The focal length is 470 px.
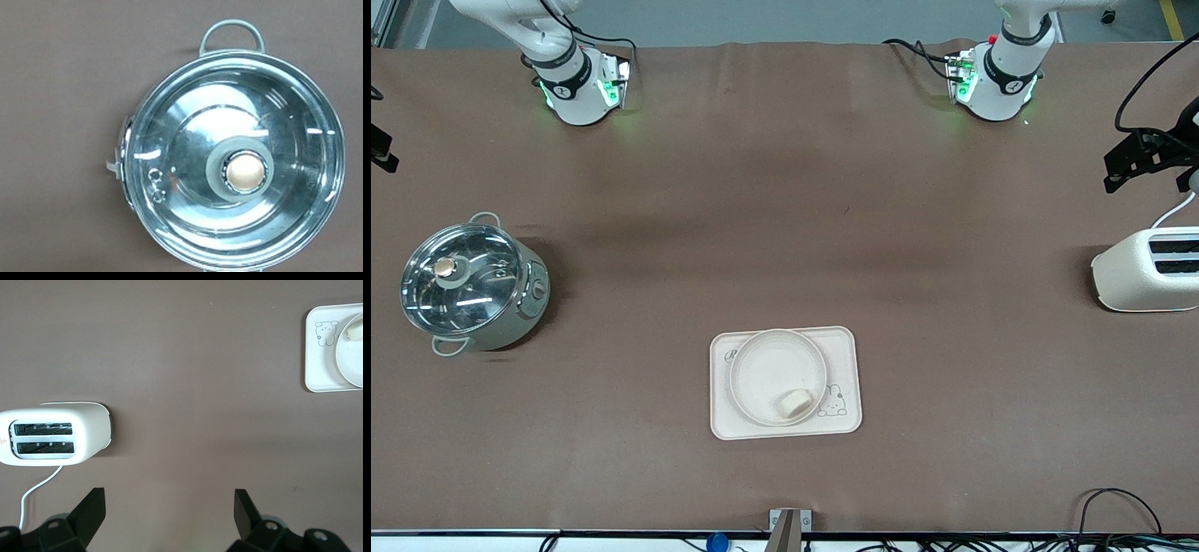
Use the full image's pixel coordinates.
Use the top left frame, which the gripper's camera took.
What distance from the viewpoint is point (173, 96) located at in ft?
1.740

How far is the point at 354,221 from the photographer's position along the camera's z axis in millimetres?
654

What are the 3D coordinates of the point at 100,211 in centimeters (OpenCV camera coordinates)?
(-11.2, 10.3, 63.2)

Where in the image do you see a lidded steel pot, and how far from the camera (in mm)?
[236, 170], 458 mm

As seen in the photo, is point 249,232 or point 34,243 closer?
point 249,232

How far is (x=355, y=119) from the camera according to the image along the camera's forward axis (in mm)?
648

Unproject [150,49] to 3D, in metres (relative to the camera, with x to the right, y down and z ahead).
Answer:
(-0.041, -0.112, 0.627)

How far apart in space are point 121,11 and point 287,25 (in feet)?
0.711

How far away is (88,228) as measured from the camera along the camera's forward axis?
63.2cm

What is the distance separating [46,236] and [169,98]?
0.268 meters

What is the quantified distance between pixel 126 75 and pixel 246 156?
0.776 feet

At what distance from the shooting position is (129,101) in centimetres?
62.8

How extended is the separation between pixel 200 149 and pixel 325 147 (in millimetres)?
150

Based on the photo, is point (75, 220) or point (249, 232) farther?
point (75, 220)

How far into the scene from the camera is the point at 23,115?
620 millimetres

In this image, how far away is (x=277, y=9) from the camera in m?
0.635

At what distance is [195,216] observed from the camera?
583mm

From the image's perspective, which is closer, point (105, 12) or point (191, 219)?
point (191, 219)
